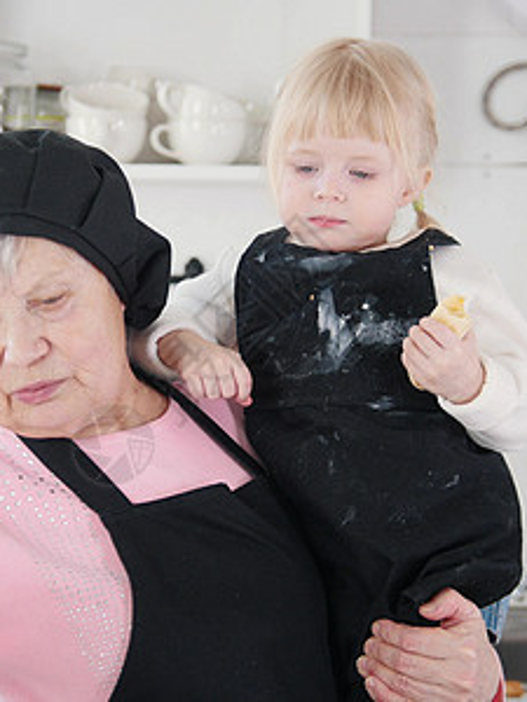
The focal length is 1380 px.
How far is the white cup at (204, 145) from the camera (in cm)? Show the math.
Edges: (149, 142), (245, 142)
Actual size ≈ 17.6 cm
Size in pixels = 245 - 149 = 96 px
Depth = focal length · actual size / size in pixels = 1380 · 17.6 / 96 = 253.0 cm
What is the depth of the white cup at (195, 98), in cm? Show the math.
Edges: (157, 103), (244, 104)
Actual size ≈ 15.7 cm
Size in pixels = √((244 - 157)² + (104 - 103)²) = 87 px
Depth = focal length · actual size / size in pixels = 1380 · 15.7 / 87 = 249.0 cm
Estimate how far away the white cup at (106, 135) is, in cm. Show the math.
Edges: (64, 124), (146, 139)
Actual size ≈ 15.2 cm
Size in pixels = √((146 - 64)² + (139 - 124)²) = 83 px
Depth = focal length · actual size / size in pixels = 1380 · 15.2 / 83 = 252.7 cm
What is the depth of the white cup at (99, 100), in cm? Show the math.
Edges: (60, 96), (149, 99)
Actual size ≈ 16.6 cm
Size in pixels = √((149 - 60)² + (99 - 96)²) = 89 px
Depth = focal length · actual size / size in pixels = 1380 · 16.6 / 89 = 257.4 cm
